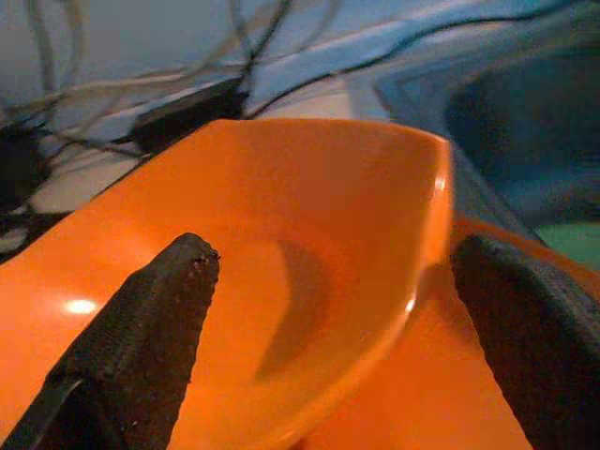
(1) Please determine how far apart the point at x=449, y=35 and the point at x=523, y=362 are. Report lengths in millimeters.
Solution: 446
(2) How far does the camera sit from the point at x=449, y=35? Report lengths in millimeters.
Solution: 423
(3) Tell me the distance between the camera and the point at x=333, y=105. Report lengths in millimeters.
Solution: 393
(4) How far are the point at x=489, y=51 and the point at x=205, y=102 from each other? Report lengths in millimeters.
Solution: 311
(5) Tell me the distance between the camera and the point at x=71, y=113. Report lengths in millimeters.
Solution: 468
